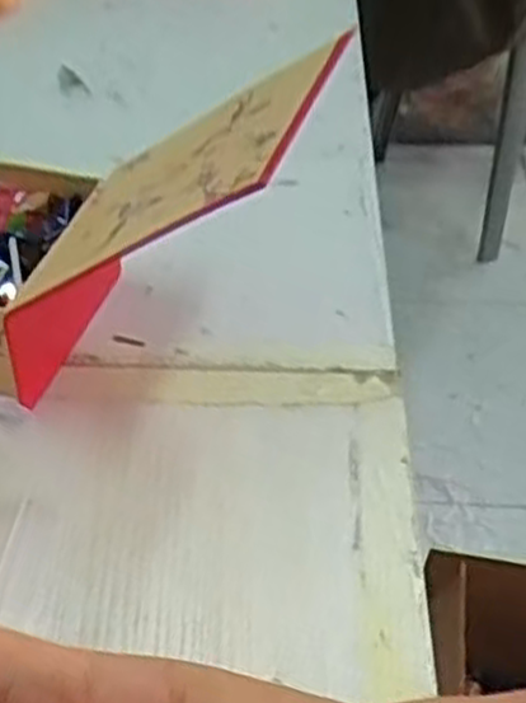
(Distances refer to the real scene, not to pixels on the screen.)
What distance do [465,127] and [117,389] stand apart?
180.4 cm

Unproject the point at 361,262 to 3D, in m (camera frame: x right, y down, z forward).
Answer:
(0.050, -0.044, 0.542)

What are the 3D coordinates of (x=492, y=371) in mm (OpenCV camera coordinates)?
(349, 42, 1564)

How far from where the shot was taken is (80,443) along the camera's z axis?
1.398 ft

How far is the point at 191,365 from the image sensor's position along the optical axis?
47.0 cm

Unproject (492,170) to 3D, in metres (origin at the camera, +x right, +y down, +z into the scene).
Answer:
(0.418, -0.319, 1.979)

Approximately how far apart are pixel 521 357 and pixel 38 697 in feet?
4.919

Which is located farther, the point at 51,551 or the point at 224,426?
the point at 224,426

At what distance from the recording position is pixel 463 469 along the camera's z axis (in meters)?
1.400

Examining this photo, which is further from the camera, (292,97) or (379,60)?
(379,60)

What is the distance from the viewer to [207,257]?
0.531 m

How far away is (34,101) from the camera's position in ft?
2.256

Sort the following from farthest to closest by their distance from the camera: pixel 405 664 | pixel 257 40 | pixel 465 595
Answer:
pixel 465 595
pixel 257 40
pixel 405 664

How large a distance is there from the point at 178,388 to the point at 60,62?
0.322 metres

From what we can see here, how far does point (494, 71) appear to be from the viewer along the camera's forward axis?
79.25 inches

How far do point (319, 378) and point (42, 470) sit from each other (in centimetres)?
14.2

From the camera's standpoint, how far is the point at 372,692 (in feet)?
1.111

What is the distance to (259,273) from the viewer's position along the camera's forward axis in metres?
0.525

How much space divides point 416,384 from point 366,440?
1079 millimetres

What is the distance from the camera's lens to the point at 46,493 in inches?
15.79

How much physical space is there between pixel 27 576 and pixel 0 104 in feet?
1.404

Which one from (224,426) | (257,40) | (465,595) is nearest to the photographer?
(224,426)
